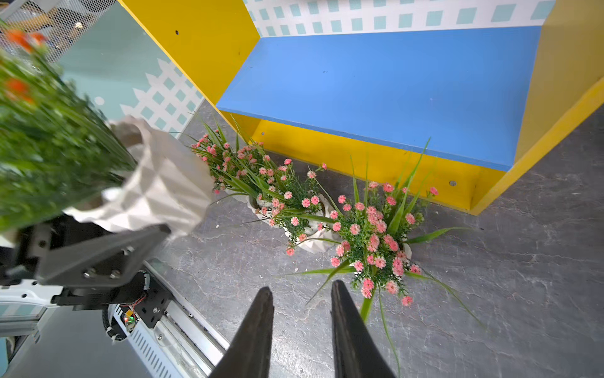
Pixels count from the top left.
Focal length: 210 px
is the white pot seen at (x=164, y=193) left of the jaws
yep
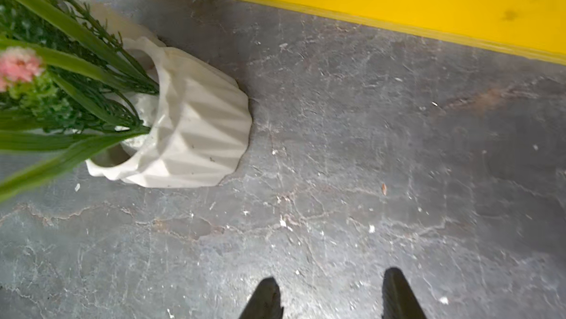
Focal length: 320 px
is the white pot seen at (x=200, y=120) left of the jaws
yep
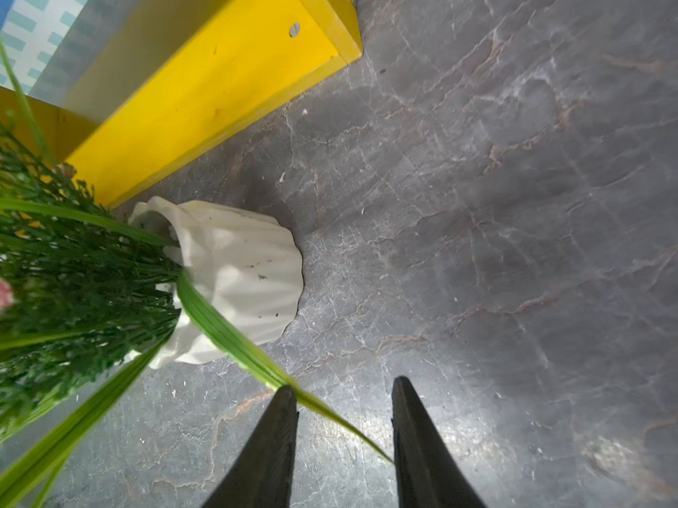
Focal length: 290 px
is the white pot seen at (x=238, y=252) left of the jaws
yep
